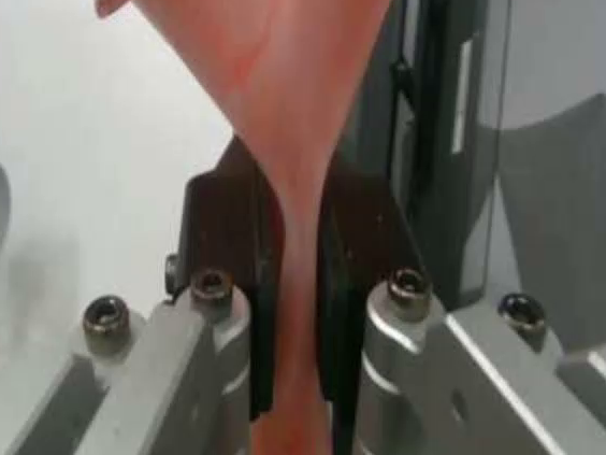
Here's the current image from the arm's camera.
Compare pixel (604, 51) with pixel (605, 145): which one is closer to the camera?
Pixel (605, 145)
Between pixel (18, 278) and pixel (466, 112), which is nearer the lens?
Pixel (466, 112)
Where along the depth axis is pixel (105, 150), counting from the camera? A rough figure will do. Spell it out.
Seventy-four centimetres
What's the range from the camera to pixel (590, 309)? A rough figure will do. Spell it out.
One hundred forty-five centimetres
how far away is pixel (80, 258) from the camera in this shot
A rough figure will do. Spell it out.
Seventy-four centimetres
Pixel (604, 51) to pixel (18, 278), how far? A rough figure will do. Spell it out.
Two hundred fifty-two centimetres
